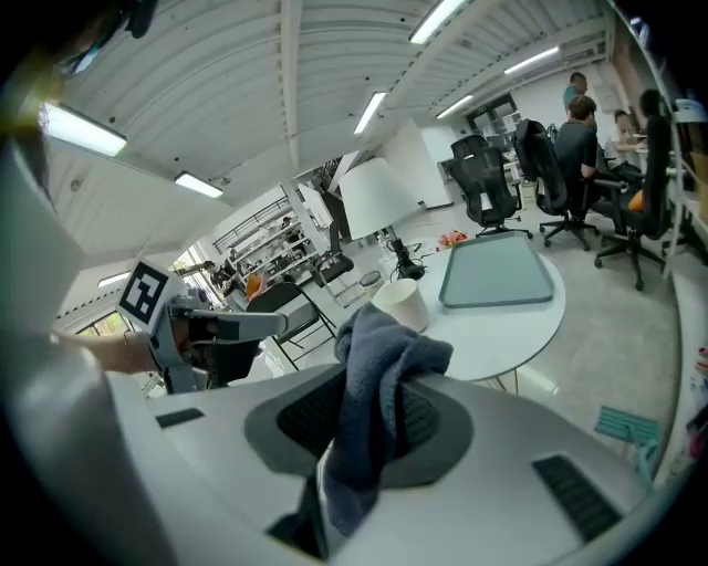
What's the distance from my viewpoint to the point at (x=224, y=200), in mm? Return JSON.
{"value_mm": 2826}
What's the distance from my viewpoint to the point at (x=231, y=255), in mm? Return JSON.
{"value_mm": 3415}
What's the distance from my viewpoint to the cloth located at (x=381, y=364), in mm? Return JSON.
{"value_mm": 83}
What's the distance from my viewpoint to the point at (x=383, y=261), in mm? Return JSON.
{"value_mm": 1508}
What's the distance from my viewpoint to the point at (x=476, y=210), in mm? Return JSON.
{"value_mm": 1347}
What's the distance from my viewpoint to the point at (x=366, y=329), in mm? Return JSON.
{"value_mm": 104}
